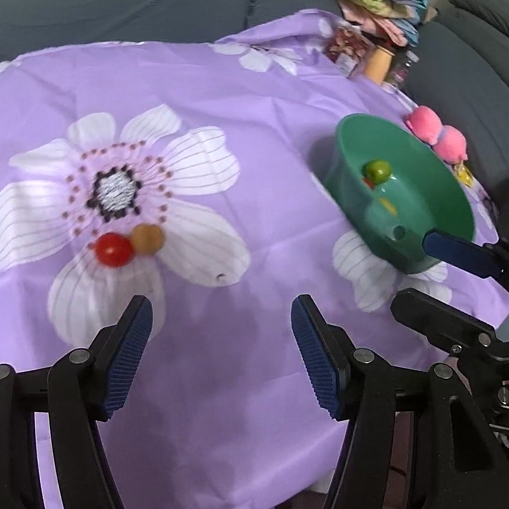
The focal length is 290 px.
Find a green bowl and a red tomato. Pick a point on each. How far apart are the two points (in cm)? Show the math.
Green bowl: pixel (424, 193), depth ≈ 32.9 cm
Red tomato: pixel (113, 250), depth ≈ 19.8 cm
Gap in the image plane ≈ 36.4 cm
Depth gap = 32.9 - 19.8 = 13.1 cm
Distance = √(gap in the image plane² + depth gap²) = √(36.4² + 13.1²) = 38.7 cm
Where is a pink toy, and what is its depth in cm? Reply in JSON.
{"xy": [422, 121], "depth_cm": 51.4}
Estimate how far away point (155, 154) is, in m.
0.251
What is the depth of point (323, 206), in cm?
25.9
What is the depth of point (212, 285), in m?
0.221
